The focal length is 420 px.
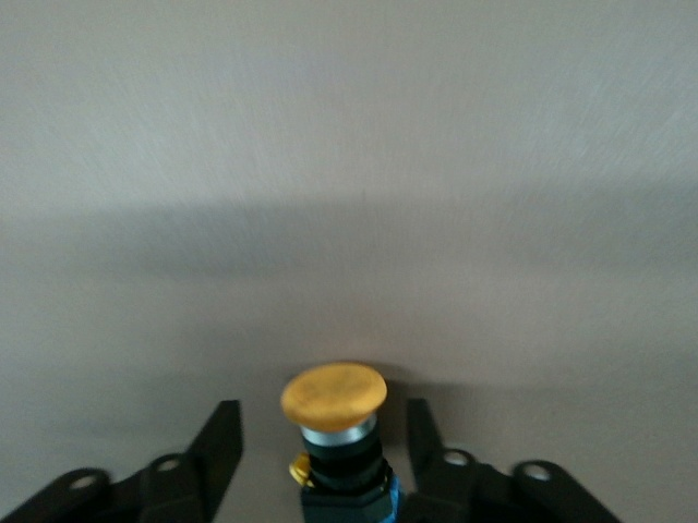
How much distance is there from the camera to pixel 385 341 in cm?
16.3

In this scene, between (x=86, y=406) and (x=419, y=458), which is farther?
(x=86, y=406)

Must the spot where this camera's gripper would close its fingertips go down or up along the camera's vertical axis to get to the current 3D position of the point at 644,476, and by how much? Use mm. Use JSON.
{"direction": "down", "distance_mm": 20}

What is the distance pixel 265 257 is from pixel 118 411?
0.346 ft

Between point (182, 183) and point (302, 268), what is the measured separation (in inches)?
2.26

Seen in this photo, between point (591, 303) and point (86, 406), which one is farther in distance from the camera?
point (86, 406)

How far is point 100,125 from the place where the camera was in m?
0.166

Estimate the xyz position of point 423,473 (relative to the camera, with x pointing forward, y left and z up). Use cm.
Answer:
(11.0, -1.9, -5.5)

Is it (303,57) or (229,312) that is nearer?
(303,57)

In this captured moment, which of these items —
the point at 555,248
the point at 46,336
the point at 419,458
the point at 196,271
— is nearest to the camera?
the point at 419,458

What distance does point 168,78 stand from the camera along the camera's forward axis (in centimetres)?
15.7

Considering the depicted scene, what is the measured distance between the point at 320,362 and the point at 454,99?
0.109 metres

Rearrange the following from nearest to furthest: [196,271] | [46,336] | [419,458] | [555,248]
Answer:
[419,458] < [555,248] < [196,271] < [46,336]

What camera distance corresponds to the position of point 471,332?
0.158 metres

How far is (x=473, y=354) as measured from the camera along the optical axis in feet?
0.522

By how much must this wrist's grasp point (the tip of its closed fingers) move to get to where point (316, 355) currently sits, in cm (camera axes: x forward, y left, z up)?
(0.5, 0.3, 2.3)

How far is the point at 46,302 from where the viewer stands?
187mm

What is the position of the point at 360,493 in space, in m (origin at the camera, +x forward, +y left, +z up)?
(0.152, -0.003, -0.084)

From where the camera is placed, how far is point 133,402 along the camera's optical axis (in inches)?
7.47

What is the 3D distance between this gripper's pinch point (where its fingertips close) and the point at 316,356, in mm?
23

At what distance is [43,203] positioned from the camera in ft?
0.572

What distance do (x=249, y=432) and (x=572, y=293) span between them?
0.141m

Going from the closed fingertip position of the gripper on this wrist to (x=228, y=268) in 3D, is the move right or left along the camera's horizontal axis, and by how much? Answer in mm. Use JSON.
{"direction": "left", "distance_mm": 38}

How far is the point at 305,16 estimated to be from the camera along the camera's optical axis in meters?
0.144

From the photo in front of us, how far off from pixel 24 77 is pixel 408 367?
0.187 m

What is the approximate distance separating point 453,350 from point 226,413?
0.085 m

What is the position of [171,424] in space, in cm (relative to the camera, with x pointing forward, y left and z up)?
(18.8, 8.1, -7.3)
